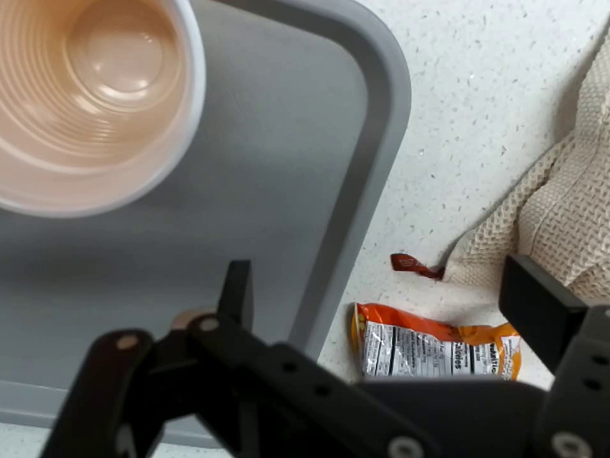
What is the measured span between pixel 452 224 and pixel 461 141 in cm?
5.5

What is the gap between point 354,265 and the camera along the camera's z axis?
0.309 metres

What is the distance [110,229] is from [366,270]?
16.3 cm

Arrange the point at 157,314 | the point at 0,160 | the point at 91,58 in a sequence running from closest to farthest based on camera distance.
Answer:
the point at 0,160 < the point at 91,58 < the point at 157,314

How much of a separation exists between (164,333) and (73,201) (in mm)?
171

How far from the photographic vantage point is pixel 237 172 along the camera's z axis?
27.0 cm

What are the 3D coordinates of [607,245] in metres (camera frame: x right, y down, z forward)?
(0.165, 0.009, 0.260)

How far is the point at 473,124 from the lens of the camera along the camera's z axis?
0.284 m

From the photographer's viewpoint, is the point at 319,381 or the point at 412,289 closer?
the point at 319,381

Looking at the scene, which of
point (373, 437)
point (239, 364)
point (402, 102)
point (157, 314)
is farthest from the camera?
point (157, 314)

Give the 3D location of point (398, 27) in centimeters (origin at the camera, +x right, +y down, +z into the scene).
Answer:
(5.1, -11.0, 25.6)

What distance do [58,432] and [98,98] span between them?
0.199 m

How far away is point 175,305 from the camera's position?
29.7 cm

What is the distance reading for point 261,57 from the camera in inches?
9.83

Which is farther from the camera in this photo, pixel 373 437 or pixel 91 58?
pixel 91 58

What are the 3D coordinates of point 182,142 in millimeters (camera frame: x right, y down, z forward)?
(-39, -27, 146)

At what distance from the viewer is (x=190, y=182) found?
268 millimetres

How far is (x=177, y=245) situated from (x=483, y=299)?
0.700 feet

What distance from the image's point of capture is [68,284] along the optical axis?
28.1 cm

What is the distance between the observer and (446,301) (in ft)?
1.081

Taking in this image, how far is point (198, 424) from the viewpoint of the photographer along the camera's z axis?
0.336 meters

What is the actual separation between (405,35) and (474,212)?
12.0cm

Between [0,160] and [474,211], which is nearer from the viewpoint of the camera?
[0,160]
